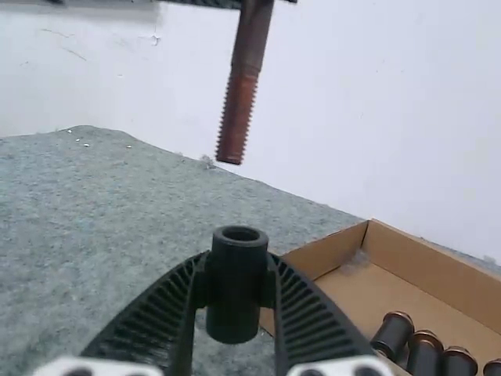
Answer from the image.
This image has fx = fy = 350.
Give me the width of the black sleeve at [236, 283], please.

My estimate is 2.0 centimeters.

